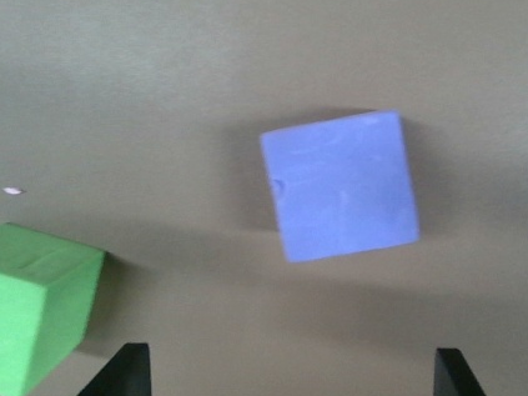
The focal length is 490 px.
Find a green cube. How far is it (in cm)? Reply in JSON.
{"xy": [1, 306], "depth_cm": 21.8}
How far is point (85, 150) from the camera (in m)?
0.266
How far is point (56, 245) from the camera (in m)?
0.262
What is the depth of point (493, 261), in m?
0.274
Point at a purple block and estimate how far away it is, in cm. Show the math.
Location: (341, 186)
Edge pixels: (274, 199), (409, 174)
Apparent size = √((409 − 274)² + (199 − 174)²) = 137 px
Physical size ≈ 6.0 cm
Distance from the camera = focal length × physical size / apparent size = 490 × 6.0 / 137 = 21.5 cm
